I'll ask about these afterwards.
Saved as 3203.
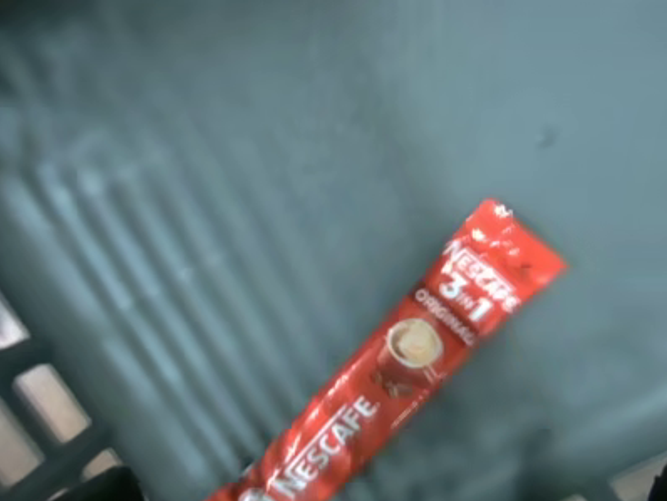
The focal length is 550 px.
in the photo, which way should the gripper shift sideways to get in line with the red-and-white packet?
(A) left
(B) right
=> B
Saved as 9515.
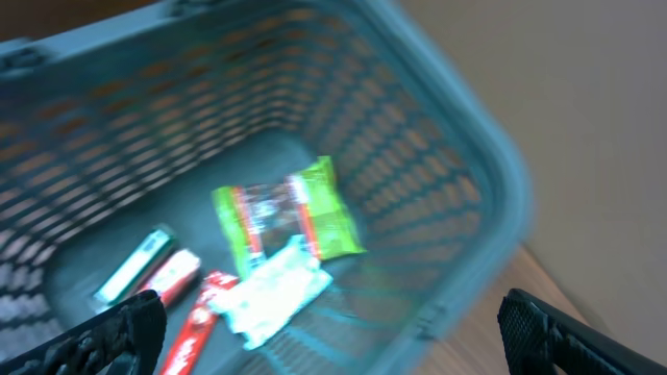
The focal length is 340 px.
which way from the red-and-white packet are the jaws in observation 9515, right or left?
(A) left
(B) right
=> B
